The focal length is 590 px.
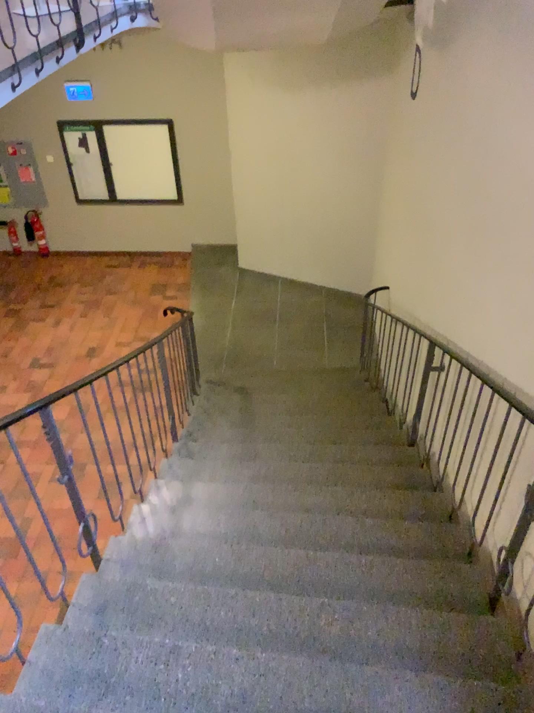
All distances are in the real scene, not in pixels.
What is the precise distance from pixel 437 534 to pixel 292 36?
3.50m

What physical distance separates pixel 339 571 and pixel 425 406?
1.58 meters

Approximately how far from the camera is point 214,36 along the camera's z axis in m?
4.20

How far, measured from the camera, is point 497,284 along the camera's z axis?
2.68 metres

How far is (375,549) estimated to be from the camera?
2.68 m

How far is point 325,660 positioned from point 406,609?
1.51ft

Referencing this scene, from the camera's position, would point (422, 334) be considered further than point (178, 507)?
Yes

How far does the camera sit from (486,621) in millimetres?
2227

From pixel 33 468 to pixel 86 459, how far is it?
0.39 meters

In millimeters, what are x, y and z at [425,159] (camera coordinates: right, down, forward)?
(1131, -1344, 4211)

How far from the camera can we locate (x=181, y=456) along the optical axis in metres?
3.80

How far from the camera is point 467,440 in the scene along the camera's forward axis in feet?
9.51

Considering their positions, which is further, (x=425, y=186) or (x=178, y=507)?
(x=425, y=186)

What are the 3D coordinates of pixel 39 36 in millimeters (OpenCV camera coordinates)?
(-1317, -1813, 3453)

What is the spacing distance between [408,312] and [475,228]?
1673 millimetres

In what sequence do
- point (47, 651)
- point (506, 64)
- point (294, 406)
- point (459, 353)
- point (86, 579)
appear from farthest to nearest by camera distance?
point (294, 406)
point (459, 353)
point (506, 64)
point (86, 579)
point (47, 651)

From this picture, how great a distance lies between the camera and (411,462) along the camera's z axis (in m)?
3.77

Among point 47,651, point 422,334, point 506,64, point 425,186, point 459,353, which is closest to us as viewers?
point 47,651

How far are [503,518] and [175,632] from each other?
1.34m

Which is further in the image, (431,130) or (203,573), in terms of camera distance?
(431,130)

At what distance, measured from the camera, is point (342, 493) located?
10.8ft

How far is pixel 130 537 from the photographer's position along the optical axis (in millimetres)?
2727

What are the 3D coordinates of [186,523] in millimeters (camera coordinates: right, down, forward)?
(-386, 847, 2885)
